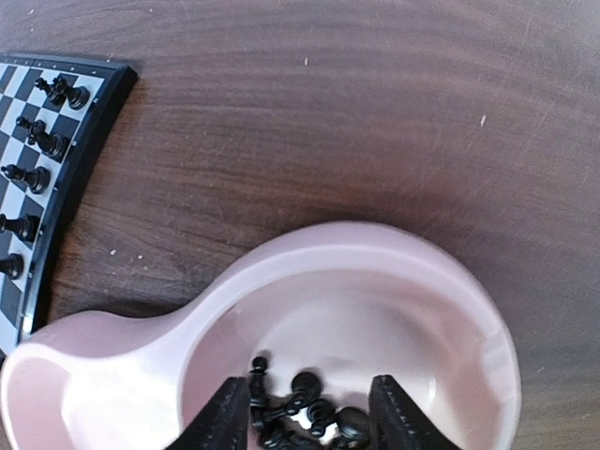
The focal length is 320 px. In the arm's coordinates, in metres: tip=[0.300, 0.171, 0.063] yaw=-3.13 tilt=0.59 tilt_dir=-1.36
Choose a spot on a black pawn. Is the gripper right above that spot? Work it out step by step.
Black pawn: at (322, 410)
Spot straight below the gripper: (324, 354)
Error right in the image ~ 0.000 m
Error up in the image ~ -0.028 m
Image right, in the arm's axes = (cos(yaw), sin(yaw)) = (cos(-3.13), sin(-3.13)) = (-1.000, -0.012)
Image up, in the arm's axes = (-sin(yaw), cos(yaw)) = (0.012, -1.000)
Move = error right * image right + error up * image up = 0.000 * (-1.000, -0.012) + (-0.028) * (0.012, -1.000) = (0.000, 0.028) m
Target = tip + move = (0.300, 0.171) + (0.000, 0.028) = (0.300, 0.199) m
Distance to move = sqrt(0.000**2 + 0.028**2) = 0.028 m
Lined up (within 0.02 m)? 0.028 >= 0.02, so no
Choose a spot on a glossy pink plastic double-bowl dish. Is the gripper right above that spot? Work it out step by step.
Glossy pink plastic double-bowl dish: at (354, 302)
Spot straight below the gripper: (324, 354)
Error right in the image ~ 0.015 m
Error up in the image ~ 0.026 m
Image right, in the arm's axes = (cos(yaw), sin(yaw)) = (cos(-3.13), sin(-3.13)) = (-1.000, -0.012)
Image up, in the arm's axes = (-sin(yaw), cos(yaw)) = (0.012, -1.000)
Move = error right * image right + error up * image up = 0.015 * (-1.000, -0.012) + 0.026 * (0.012, -1.000) = (-0.015, -0.026) m
Target = tip + move = (0.300, 0.171) + (-0.015, -0.026) = (0.285, 0.145) m
Distance to move = sqrt((-0.015)**2 + (-0.026)**2) = 0.030 m
Lined up (within 0.02 m)? 0.030 >= 0.02, so no
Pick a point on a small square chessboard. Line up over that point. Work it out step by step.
Small square chessboard: at (61, 103)
Spot straight below the gripper: (324, 354)
Error right in the image ~ -0.183 m
Error up in the image ~ 0.158 m
Image right, in the arm's axes = (cos(yaw), sin(yaw)) = (cos(-3.13), sin(-3.13)) = (-1.000, -0.012)
Image up, in the arm's axes = (-sin(yaw), cos(yaw)) = (0.012, -1.000)
Move = error right * image right + error up * image up = -0.183 * (-1.000, -0.012) + 0.158 * (0.012, -1.000) = (0.185, -0.156) m
Target = tip + move = (0.300, 0.171) + (0.185, -0.156) = (0.485, 0.015) m
Distance to move = sqrt(0.185**2 + (-0.156)**2) = 0.242 m
Lined up before the move (within 0.02 m)? 0.242 >= 0.02, so no
